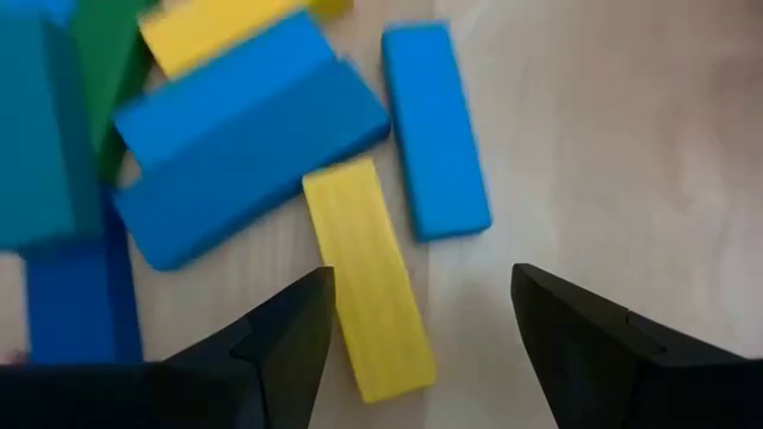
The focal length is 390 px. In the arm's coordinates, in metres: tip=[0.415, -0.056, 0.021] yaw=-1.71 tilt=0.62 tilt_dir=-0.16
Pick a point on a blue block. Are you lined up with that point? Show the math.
Blue block: pixel (427, 100)
Where the gripper would land, going straight down: (414, 288)
Offset right in the image ≈ 0.005 m
Offset up in the image ≈ 0.061 m
Image right, in the arm's axes = (cos(yaw), sin(yaw)) = (cos(-1.71), sin(-1.71)) = (-0.139, -0.990)
Image up, in the arm's axes = (-sin(yaw), cos(yaw)) = (0.990, -0.139)
Move = offset right × image right + offset up × image up = 0.005 × (-0.139, -0.990) + 0.061 × (0.990, -0.139) = (0.060, -0.013) m
Goal = tip + move = (0.415, -0.056) + (0.060, -0.013) = (0.475, -0.069) m
Distance to move = √(0.060² + (-0.013)²) = 0.061 m
Lined up (within 0.02 m)? 0.061 ≥ 0.02, so no
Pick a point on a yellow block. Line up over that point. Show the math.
Yellow block: pixel (383, 328)
Where the gripper would land, going straight down: (414, 288)
Offset right in the image ≈ -0.010 m
Offset up in the image ≈ -0.013 m
Image right, in the arm's axes = (cos(yaw), sin(yaw)) = (cos(-1.71), sin(-1.71)) = (-0.139, -0.990)
Image up, in the arm's axes = (-sin(yaw), cos(yaw)) = (0.990, -0.139)
Move = offset right × image right + offset up × image up = -0.010 × (-0.139, -0.990) + (-0.013) × (0.990, -0.139) = (-0.011, 0.012) m
Goal = tip + move = (0.415, -0.056) + (-0.011, 0.012) = (0.404, -0.044) m
Distance to move = √((-0.011)² + 0.012²) = 0.016 m
Lined up before moving (within 0.02 m)? 0.016 < 0.02, so yes
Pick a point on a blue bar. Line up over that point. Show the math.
Blue bar: pixel (181, 112)
Where the gripper would land, going straight down: (414, 288)
Offset right in the image ≈ -0.077 m
Offset up in the image ≈ 0.056 m
Image right, in the arm's axes = (cos(yaw), sin(yaw)) = (cos(-1.71), sin(-1.71)) = (-0.139, -0.990)
Image up, in the arm's axes = (-sin(yaw), cos(yaw)) = (0.990, -0.139)
Move = offset right × image right + offset up × image up = -0.077 × (-0.139, -0.990) + 0.056 × (0.990, -0.139) = (0.066, 0.068) m
Goal = tip + move = (0.415, -0.056) + (0.066, 0.068) = (0.481, 0.012) m
Distance to move = √(0.066² + 0.068²) = 0.095 m
Lined up before moving (within 0.02 m)? 0.095 ≥ 0.02, so no
